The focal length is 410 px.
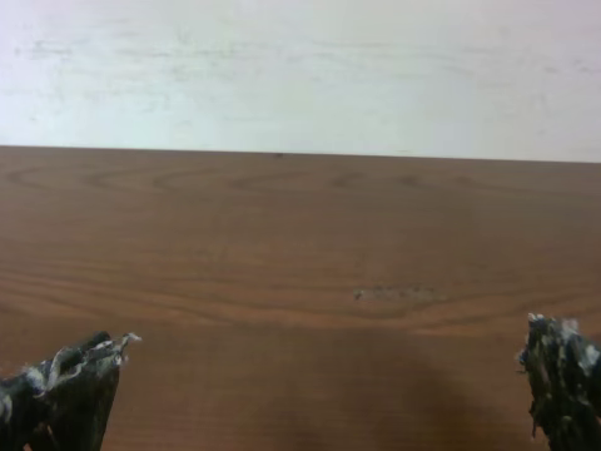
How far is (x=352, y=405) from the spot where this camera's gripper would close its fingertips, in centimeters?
19.3

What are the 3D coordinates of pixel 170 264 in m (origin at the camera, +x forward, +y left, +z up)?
(0.390, 0.123, -0.038)

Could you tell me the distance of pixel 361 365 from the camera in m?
0.292

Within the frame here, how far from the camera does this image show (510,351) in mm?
301

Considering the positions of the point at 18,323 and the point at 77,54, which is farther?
the point at 77,54

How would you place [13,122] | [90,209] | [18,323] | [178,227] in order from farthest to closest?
[13,122], [90,209], [178,227], [18,323]

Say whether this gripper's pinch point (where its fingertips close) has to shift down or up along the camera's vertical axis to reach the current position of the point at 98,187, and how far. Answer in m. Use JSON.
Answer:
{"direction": "up", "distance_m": 0.083}

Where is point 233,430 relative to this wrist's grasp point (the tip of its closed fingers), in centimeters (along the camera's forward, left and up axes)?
(15.7, 4.3, -9.2)

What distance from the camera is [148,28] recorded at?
537 millimetres

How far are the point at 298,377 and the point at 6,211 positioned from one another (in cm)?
40.7

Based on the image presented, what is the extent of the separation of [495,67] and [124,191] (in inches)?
19.92

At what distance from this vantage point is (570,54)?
51.0 cm

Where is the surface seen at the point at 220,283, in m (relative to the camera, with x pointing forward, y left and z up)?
(0.367, 0.071, -0.052)

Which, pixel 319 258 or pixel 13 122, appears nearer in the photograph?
pixel 319 258

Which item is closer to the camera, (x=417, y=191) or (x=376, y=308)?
(x=376, y=308)

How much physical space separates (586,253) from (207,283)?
1.232ft

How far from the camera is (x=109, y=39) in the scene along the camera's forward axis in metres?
0.549

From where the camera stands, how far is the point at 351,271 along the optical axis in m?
0.382

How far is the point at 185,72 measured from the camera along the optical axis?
1.846 ft

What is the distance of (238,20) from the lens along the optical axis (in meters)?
0.524

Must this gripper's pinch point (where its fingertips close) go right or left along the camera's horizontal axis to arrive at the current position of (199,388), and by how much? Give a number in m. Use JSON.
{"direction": "left", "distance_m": 0.070}

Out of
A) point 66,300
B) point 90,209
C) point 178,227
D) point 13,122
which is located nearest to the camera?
point 66,300

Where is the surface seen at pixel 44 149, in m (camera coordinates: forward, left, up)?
(0.627, 0.392, 0.116)

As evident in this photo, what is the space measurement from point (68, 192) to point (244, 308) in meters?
0.318

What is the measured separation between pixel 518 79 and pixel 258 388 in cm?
51.1

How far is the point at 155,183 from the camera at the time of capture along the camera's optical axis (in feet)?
1.744

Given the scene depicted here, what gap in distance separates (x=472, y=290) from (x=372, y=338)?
0.370ft
